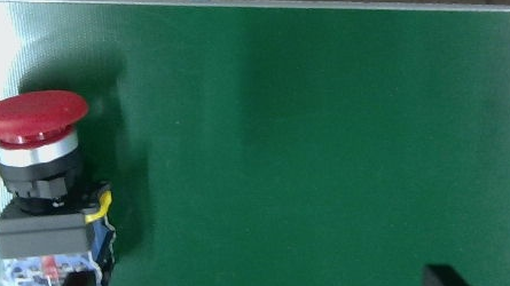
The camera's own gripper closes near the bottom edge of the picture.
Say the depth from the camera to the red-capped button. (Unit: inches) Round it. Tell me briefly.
About 7 inches from the camera.
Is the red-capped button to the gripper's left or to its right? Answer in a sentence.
I'd say left.
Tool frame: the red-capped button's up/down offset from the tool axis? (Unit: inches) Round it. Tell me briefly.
Target offset 2 inches up.
